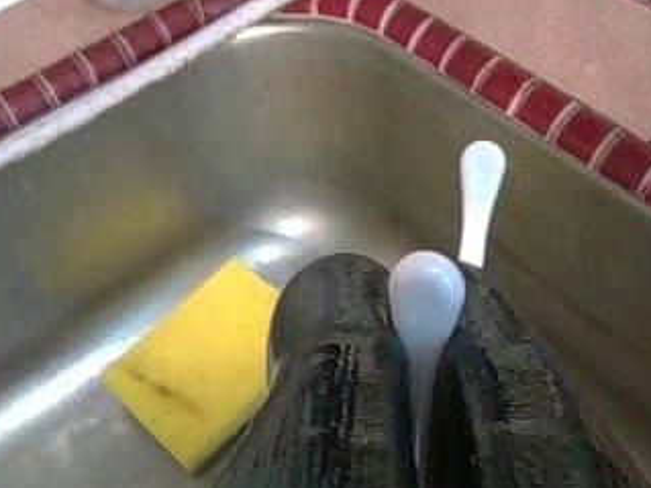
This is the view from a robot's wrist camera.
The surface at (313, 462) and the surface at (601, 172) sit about 246 millimeters from each other.
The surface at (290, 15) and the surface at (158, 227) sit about 126 millimeters from each other.
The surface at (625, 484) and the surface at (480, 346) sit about 19 millimeters from each other.
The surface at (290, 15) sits 373 millimeters from the camera.
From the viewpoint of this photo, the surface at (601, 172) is 286 millimeters away.
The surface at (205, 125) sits 391 millimeters from the camera.
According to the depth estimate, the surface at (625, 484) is 62 millimeters from the camera.
